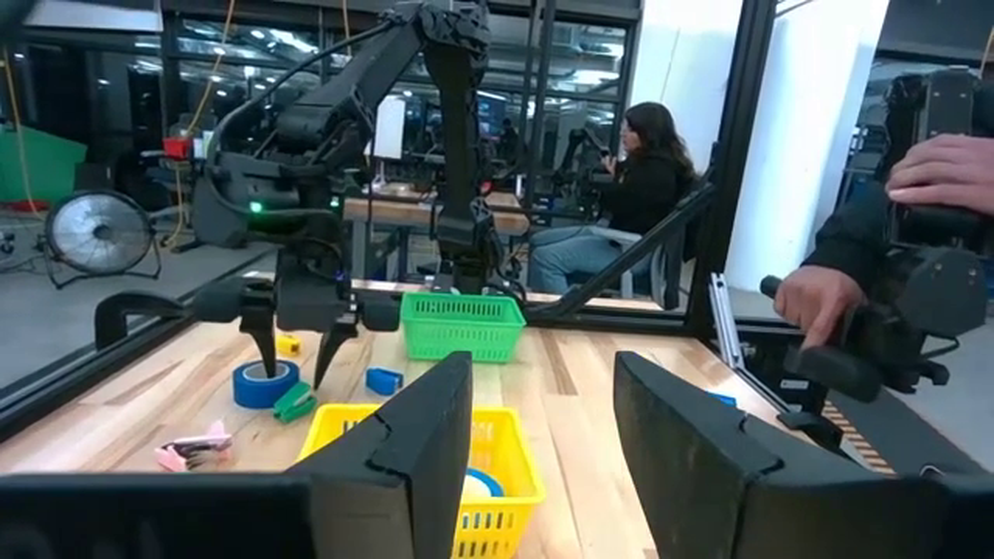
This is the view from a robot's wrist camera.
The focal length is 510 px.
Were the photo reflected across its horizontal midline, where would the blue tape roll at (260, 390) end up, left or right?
Left.
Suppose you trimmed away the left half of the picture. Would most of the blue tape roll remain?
No.
